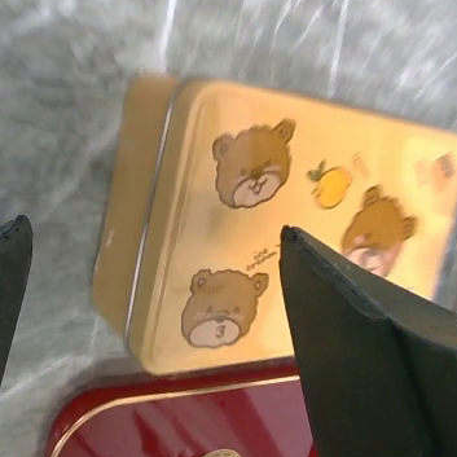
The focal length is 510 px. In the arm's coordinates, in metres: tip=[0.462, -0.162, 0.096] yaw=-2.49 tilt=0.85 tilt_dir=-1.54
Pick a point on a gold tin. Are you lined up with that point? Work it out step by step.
Gold tin: at (223, 163)
Going straight down, the gripper lands at: (61, 182)
Offset right in the image: about 0.042 m
Offset up in the image: about 0.013 m
Image right, in the arm's axes = (cos(yaw), sin(yaw)) = (cos(-2.49), sin(-2.49)) = (-0.795, -0.606)
Image up, in the arm's axes = (-sin(yaw), cos(yaw)) = (0.606, -0.795)
Move = offset right * image right + offset up * image up = 0.042 * (-0.795, -0.606) + 0.013 * (0.606, -0.795) = (-0.026, -0.036) m
Target = tip + move = (0.462, -0.162) + (-0.026, -0.036) = (0.436, -0.198) m
Length of the move = sqrt((-0.026)^2 + (-0.036)^2) = 0.044 m
Lined up (within 0.02 m)? 0.044 >= 0.02, so no
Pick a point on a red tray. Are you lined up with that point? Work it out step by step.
Red tray: at (232, 426)
Going straight down, the gripper lands at: (61, 182)
Offset right in the image: about 0.101 m
Offset up in the image: about -0.164 m
Image right, in the arm's axes = (cos(yaw), sin(yaw)) = (cos(-2.49), sin(-2.49)) = (-0.795, -0.606)
Image up, in the arm's axes = (-sin(yaw), cos(yaw)) = (0.606, -0.795)
Move = offset right * image right + offset up * image up = 0.101 * (-0.795, -0.606) + (-0.164) * (0.606, -0.795) = (-0.180, 0.069) m
Target = tip + move = (0.462, -0.162) + (-0.180, 0.069) = (0.282, -0.093) m
Length of the move = sqrt((-0.180)^2 + 0.069^2) = 0.193 m
Lined up (within 0.02 m)? 0.193 >= 0.02, so no
